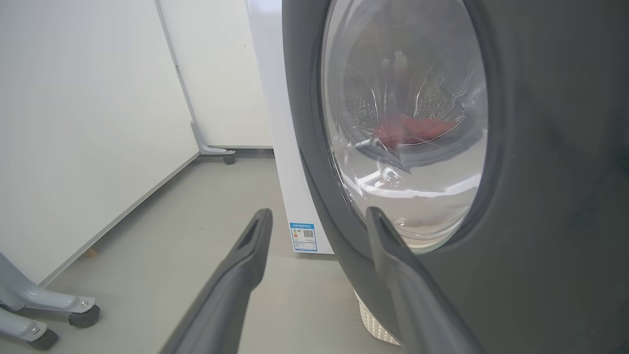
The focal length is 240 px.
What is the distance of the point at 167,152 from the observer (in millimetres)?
1033

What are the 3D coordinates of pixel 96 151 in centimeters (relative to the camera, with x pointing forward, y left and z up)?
(76.0, 69.6, 5.9)

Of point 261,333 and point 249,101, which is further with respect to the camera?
point 249,101

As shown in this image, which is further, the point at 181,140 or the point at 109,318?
the point at 181,140

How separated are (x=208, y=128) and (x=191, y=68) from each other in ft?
0.90

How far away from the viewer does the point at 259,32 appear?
0.38 m

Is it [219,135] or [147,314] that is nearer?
[147,314]

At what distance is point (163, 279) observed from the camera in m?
0.62

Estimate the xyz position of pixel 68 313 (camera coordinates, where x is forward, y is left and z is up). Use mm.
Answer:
(539, 578, -341)

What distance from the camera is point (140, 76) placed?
88.5 cm

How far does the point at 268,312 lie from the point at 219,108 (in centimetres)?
89.3

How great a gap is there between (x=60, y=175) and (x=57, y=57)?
0.33 metres

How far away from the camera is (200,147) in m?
1.20

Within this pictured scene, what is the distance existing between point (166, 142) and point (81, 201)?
379mm

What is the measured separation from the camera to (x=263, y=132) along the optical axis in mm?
1125

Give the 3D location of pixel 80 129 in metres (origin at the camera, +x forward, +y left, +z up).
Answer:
(0.712, 0.705, 0.123)

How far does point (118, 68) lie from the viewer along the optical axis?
0.81m

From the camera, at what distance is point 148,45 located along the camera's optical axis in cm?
90.2

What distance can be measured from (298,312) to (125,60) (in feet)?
3.21

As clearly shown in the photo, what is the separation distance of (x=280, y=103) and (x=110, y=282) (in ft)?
2.15

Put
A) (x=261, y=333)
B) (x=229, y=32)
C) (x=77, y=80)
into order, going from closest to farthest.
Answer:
(x=261, y=333) < (x=77, y=80) < (x=229, y=32)

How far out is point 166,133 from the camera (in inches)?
40.22

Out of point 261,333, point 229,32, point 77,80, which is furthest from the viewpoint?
point 229,32
